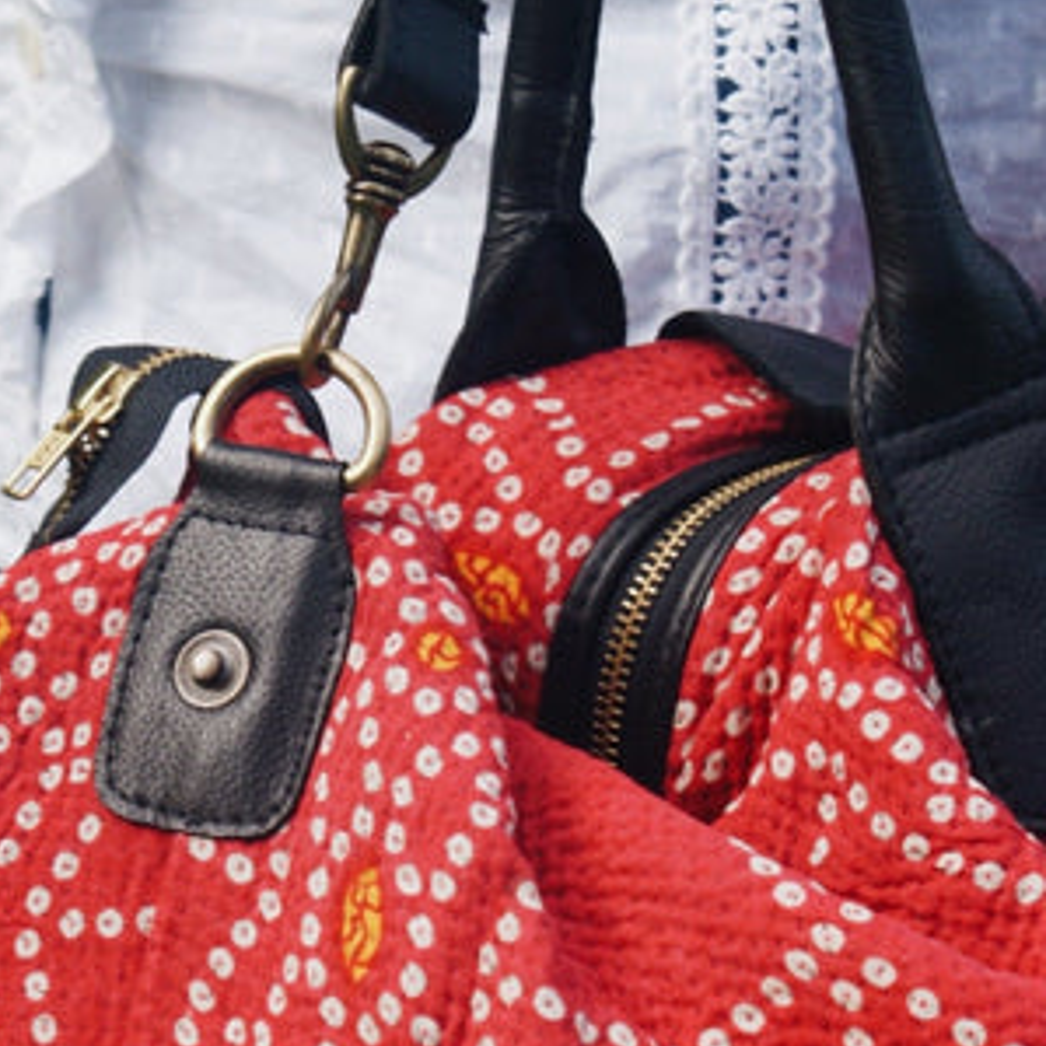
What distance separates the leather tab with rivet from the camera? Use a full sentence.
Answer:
Measured from the camera, the leather tab with rivet is 57.8 centimeters away.
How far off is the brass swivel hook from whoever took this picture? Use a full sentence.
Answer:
The brass swivel hook appears at a camera distance of 58.3 centimeters.
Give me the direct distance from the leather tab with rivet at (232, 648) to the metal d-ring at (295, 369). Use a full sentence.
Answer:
The metal d-ring at (295, 369) lies at a distance from the leather tab with rivet at (232, 648) of about 5.9 centimeters.
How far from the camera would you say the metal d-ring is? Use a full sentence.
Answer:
From the lens, the metal d-ring is about 59.8 centimeters away.
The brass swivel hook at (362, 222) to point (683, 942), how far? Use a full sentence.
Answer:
Taking depth into account, the brass swivel hook at (362, 222) and point (683, 942) are 14.9 centimeters apart.
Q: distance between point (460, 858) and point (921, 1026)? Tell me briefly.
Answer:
The 3D distance between point (460, 858) and point (921, 1026) comes to 8.3 centimeters.
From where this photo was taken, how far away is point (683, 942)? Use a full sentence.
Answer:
The distance from the camera to point (683, 942) comes out to 53.7 centimeters.
